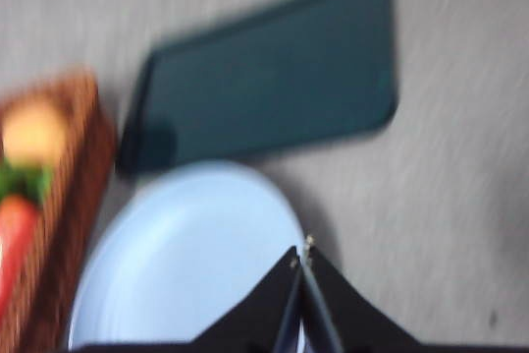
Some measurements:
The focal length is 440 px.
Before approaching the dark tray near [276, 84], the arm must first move 2 cm left and 1 cm up.
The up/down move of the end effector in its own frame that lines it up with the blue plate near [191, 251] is 11 cm down.
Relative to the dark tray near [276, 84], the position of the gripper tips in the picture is lower.
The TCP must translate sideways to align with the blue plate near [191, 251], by 9 cm left.
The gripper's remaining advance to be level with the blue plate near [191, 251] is 19 cm.
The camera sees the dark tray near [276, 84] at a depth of 36 cm.
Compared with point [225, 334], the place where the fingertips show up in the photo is higher.
